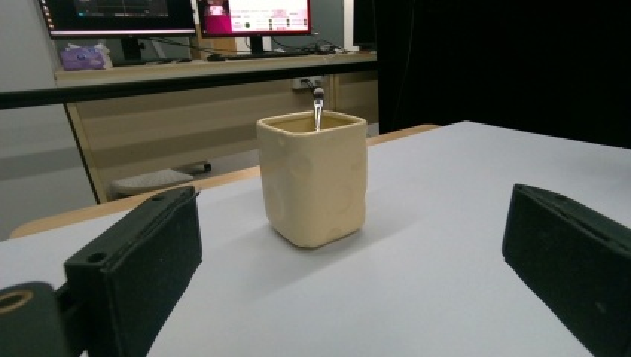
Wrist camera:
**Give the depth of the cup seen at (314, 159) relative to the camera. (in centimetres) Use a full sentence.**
The distance from the camera to the cup seen at (314, 159) is 25 cm.

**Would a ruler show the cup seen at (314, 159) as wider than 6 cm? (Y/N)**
Y

